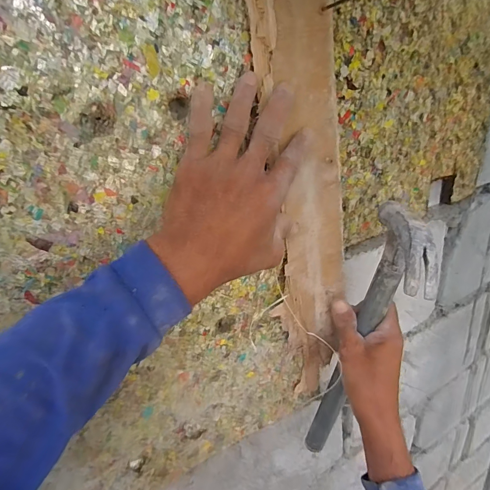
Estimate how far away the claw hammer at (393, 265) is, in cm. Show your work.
Edge pixels: (397, 202), (316, 452)
True size parallel to the image plane: about 31.1 cm
Apparent size = sqrt((397 - 316)^2 + (452 - 202)^2) = 263 px
Focal length: about 350 px
Depth = focal length * true size / apparent size = 350 * 31.1 / 263 = 41.4 cm
